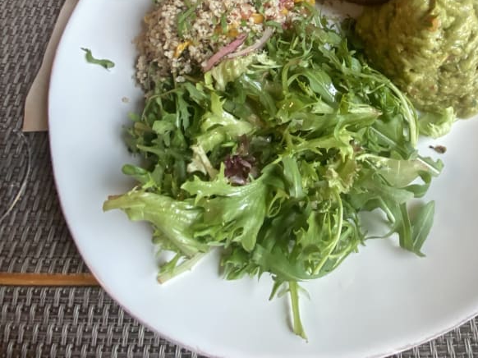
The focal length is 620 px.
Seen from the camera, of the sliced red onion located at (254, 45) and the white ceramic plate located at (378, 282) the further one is the sliced red onion.
